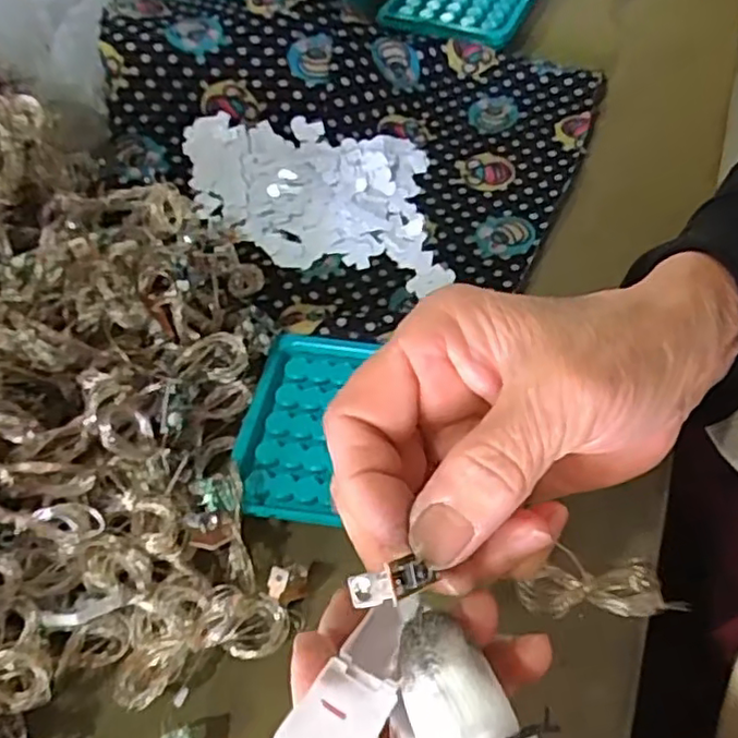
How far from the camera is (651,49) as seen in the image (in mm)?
466

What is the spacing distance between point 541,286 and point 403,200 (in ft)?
0.325

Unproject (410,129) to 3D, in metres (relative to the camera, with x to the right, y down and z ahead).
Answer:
(0.031, -0.146, 0.441)

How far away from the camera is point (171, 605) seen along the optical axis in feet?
0.924

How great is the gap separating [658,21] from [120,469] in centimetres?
46.4

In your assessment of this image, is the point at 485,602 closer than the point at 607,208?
Yes

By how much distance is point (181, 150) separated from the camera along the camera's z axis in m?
0.444

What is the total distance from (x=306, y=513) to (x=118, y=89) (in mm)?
286

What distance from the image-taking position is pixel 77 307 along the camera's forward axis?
342mm

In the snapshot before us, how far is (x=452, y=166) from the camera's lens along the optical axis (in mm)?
418

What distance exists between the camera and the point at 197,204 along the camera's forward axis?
430 mm

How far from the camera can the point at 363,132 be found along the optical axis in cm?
43.9

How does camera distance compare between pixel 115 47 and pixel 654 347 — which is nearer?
pixel 654 347

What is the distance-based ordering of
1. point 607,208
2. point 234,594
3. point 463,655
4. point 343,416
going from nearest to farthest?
point 463,655 → point 343,416 → point 234,594 → point 607,208

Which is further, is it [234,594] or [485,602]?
[234,594]

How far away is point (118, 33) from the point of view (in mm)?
442

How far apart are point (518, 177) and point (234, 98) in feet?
0.570

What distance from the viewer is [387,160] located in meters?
0.418

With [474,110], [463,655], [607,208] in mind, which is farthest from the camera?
[474,110]

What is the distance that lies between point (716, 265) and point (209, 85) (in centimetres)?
32.6

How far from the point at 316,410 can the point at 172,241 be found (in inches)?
4.26

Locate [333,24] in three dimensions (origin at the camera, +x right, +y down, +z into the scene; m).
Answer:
(-0.015, -0.205, 0.444)

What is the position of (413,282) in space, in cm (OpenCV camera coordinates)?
(2.8, -4.4, 37.0)
